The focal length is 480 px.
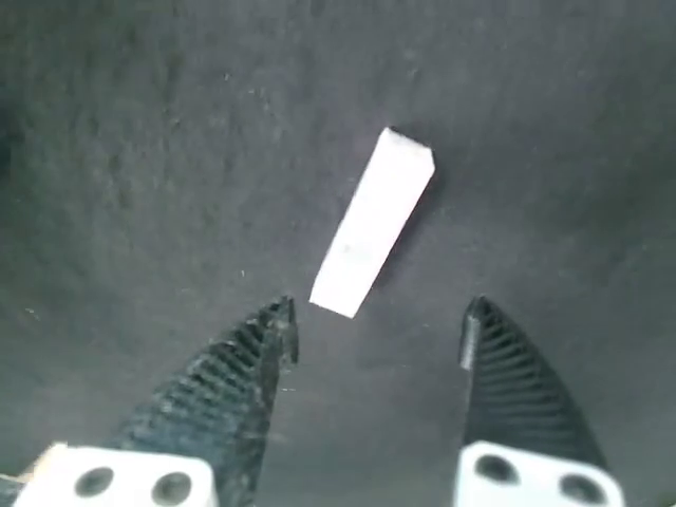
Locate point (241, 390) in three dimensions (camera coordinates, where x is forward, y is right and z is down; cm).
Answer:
(9.6, -1.8, 2.8)

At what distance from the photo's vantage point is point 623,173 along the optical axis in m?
0.14

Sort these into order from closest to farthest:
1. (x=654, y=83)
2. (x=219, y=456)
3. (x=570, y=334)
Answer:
(x=219, y=456) → (x=654, y=83) → (x=570, y=334)

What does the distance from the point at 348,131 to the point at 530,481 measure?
0.10 meters

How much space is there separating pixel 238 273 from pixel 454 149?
0.286 feet

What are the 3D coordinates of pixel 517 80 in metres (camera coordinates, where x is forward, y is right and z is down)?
(0.131, 0.050, -0.046)

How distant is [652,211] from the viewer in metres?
0.15

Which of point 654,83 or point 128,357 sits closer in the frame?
point 654,83

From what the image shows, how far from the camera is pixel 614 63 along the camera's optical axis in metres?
0.13

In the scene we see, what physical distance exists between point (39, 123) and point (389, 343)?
143 millimetres

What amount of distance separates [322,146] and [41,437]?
21.3 centimetres

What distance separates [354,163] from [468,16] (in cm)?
5.0

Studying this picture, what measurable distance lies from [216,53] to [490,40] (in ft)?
0.25

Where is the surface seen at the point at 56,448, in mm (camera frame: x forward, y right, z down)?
(244, -141, 102)

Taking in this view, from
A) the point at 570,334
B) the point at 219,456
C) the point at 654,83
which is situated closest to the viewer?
the point at 219,456

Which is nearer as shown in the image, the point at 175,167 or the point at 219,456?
the point at 219,456

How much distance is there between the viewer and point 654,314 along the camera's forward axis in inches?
6.52

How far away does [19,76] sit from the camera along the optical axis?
0.15 meters

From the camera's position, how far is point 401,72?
0.13m

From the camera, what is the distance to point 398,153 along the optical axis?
0.14 m

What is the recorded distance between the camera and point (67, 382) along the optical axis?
0.22 m

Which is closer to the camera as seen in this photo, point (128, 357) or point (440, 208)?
point (440, 208)

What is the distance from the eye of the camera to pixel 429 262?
6.47 inches
